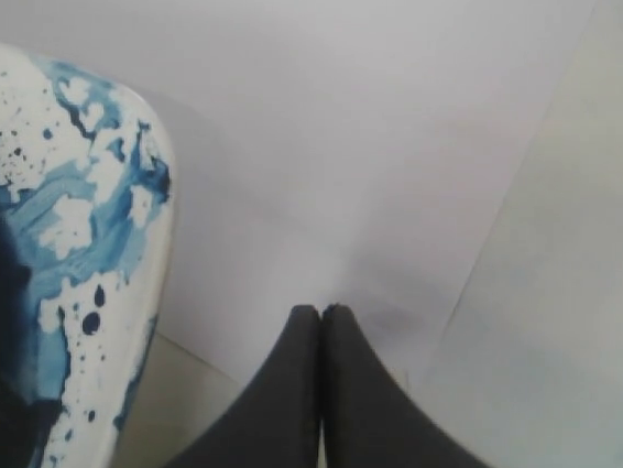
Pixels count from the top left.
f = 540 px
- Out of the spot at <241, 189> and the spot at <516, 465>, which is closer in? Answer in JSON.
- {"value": "spot at <516, 465>"}
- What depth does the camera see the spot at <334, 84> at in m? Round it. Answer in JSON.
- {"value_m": 0.17}
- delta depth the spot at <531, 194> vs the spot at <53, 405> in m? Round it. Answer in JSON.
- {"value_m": 0.03}
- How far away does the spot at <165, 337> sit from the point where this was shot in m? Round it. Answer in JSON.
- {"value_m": 0.14}
